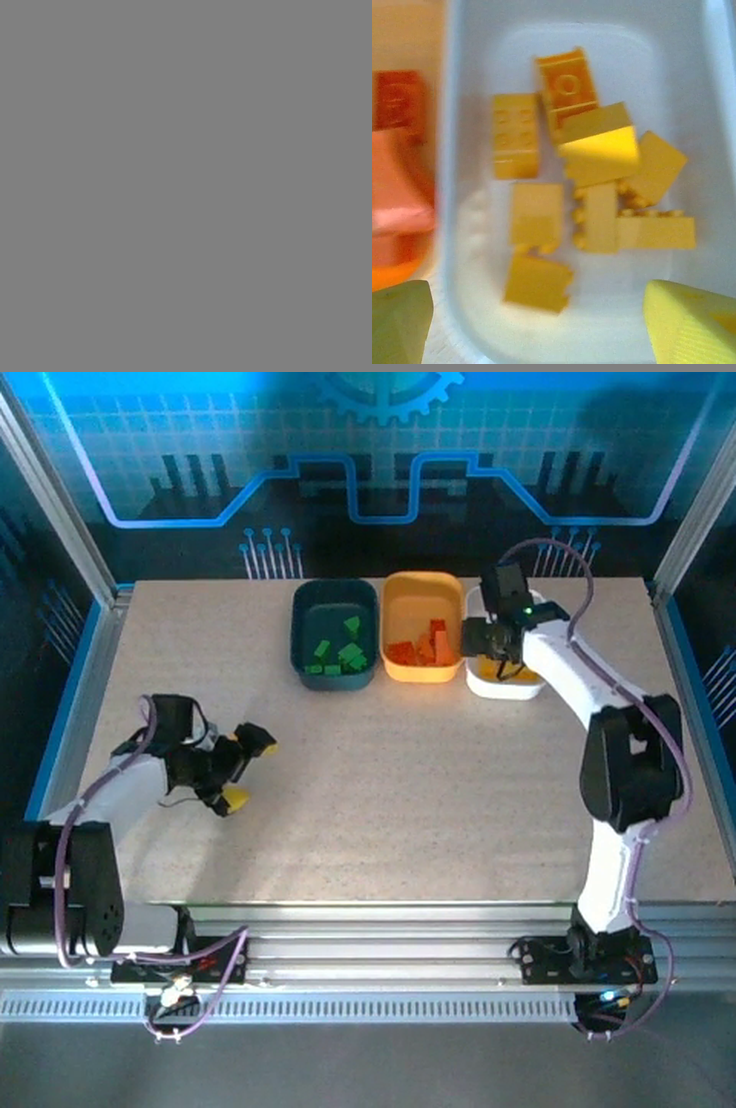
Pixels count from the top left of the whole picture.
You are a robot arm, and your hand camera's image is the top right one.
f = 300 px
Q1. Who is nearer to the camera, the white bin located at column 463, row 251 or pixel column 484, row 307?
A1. The white bin located at column 463, row 251

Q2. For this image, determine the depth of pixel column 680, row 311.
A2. Roughly 7.4 cm

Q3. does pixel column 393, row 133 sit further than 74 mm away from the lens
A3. Yep

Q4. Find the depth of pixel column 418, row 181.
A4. Roughly 17.7 cm

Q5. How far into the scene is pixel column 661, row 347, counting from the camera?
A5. Roughly 8.4 cm

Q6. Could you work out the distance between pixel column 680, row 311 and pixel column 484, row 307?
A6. Roughly 16.2 cm

